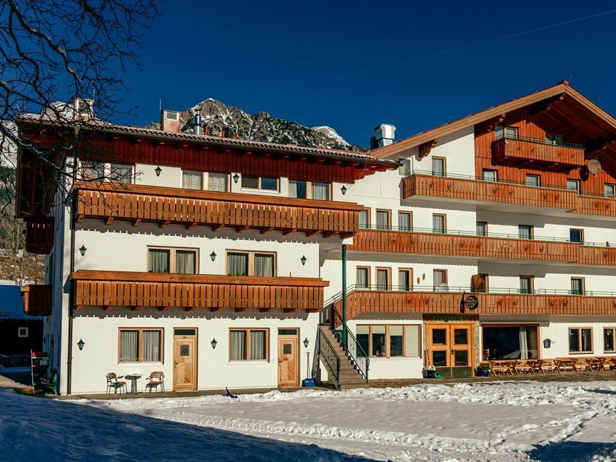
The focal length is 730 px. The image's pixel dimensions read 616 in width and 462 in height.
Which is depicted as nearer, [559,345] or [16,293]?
[559,345]

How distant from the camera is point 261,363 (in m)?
29.1

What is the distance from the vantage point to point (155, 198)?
27.2 metres

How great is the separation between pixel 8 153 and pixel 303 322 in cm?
1955

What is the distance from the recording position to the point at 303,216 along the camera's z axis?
29321 mm

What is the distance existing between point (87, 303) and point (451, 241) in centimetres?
1691

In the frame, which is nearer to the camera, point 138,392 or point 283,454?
point 283,454

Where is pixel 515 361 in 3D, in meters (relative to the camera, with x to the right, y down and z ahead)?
(10.34, 6.50, 35.65)

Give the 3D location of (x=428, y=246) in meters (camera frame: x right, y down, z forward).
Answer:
(5.66, 0.73, 33.79)

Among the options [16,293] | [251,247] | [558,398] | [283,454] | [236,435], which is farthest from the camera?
[16,293]

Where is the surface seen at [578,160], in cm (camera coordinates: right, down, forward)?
(1476, -384, 3858)

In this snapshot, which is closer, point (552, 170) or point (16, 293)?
point (552, 170)

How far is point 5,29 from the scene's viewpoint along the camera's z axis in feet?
34.0

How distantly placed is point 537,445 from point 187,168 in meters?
18.0

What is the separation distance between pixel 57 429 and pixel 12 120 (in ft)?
14.7

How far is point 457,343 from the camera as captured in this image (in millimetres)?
35193

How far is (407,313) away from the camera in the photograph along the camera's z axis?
34012mm

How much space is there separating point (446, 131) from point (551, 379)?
12748 millimetres

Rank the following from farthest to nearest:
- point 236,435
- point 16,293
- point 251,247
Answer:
point 16,293 → point 251,247 → point 236,435

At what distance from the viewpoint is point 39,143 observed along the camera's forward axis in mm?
11607

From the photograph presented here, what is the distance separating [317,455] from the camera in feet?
34.1

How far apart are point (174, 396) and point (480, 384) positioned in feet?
43.1

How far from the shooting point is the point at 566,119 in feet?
130
